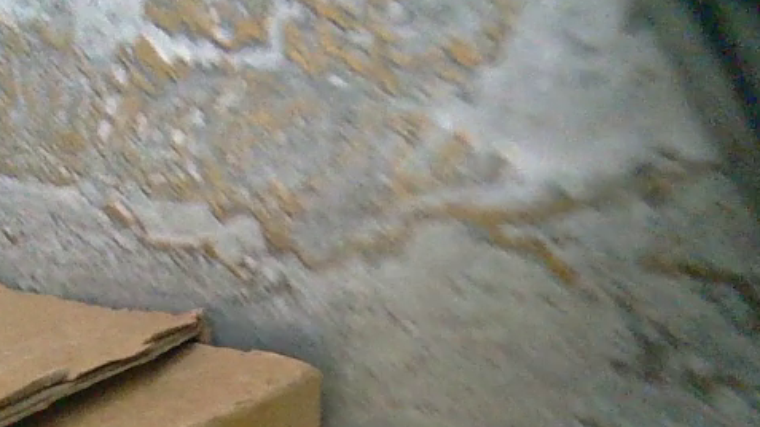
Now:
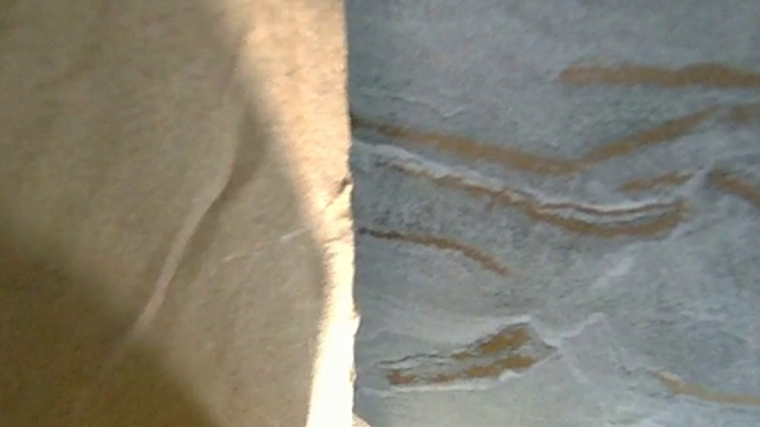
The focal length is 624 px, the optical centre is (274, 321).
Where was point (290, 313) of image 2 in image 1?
out of view
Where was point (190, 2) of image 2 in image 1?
out of view
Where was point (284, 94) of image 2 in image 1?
out of view
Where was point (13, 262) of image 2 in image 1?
out of view
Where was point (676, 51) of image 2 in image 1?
out of view
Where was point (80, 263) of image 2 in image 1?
out of view
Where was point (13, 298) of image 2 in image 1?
out of view
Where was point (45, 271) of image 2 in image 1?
out of view
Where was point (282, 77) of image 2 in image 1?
out of view
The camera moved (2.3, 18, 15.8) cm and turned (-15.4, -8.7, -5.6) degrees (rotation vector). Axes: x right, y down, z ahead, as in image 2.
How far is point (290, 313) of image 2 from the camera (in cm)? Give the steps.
Same point in image 1: out of view, so can't triangulate
Depth ~ 8.5 cm
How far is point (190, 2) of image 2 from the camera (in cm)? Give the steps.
Same point in image 1: out of view, so can't triangulate
Depth ~ 6.8 cm
